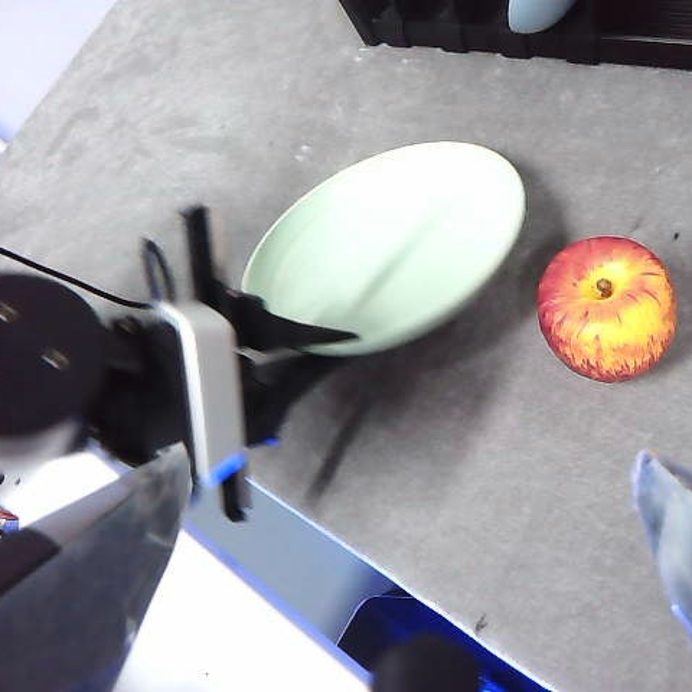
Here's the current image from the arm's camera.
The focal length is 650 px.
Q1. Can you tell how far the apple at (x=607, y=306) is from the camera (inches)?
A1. 12.5 inches

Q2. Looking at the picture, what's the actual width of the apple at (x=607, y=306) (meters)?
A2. 0.067 meters

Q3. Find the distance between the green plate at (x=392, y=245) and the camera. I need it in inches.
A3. 17.7 inches

